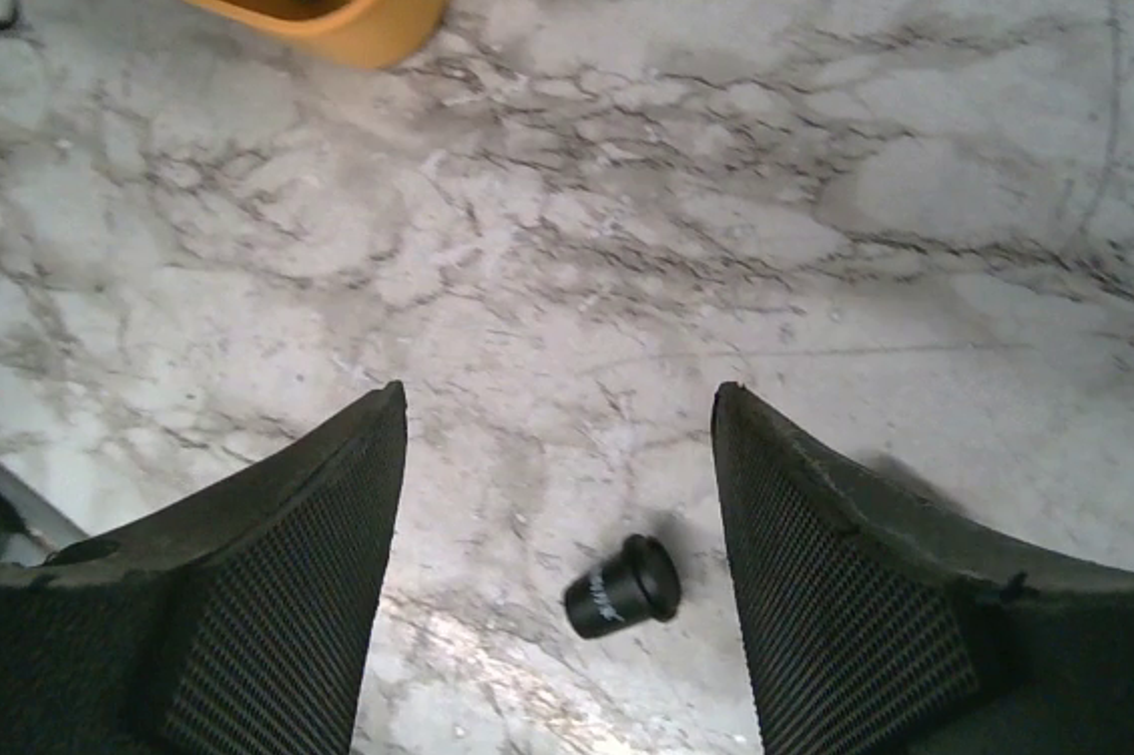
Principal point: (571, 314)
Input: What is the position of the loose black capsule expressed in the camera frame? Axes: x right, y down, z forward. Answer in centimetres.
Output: (2.1, 10.8, 31.0)
